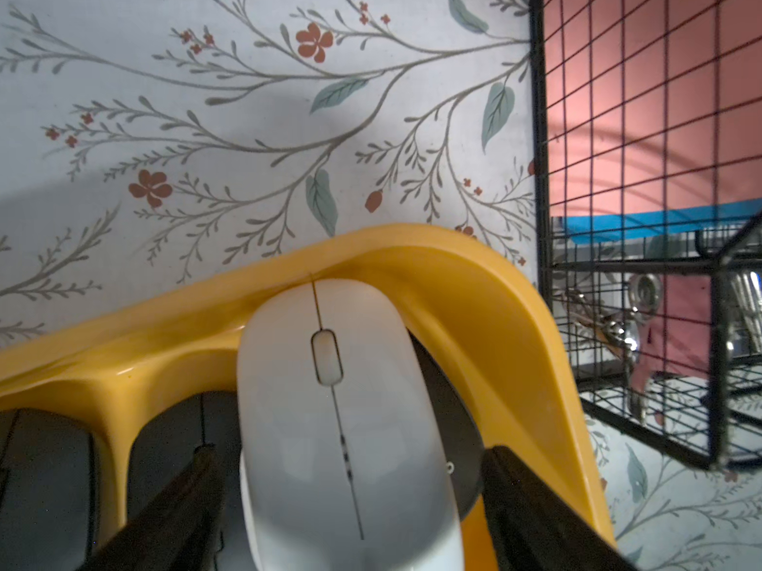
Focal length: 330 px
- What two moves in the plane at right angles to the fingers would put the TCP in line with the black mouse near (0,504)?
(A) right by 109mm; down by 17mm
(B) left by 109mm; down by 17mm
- (B)
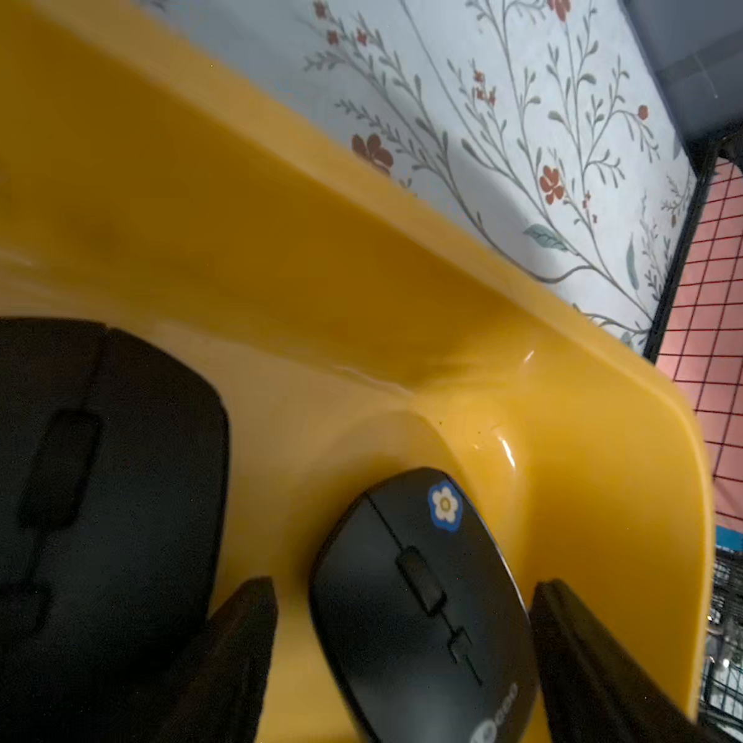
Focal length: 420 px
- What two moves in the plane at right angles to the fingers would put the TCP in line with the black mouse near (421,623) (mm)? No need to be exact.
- right by 2mm; down by 14mm
